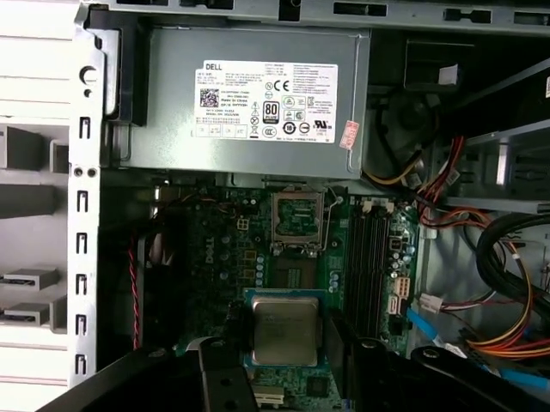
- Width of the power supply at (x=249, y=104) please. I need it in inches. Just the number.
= 3.1
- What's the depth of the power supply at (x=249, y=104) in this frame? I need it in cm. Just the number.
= 18.6
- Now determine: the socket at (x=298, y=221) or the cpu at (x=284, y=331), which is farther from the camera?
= socket
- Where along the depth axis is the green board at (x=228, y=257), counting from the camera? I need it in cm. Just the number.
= 33.2
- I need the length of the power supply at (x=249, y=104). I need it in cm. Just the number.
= 11.9
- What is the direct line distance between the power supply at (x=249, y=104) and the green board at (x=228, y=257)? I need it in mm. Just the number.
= 181
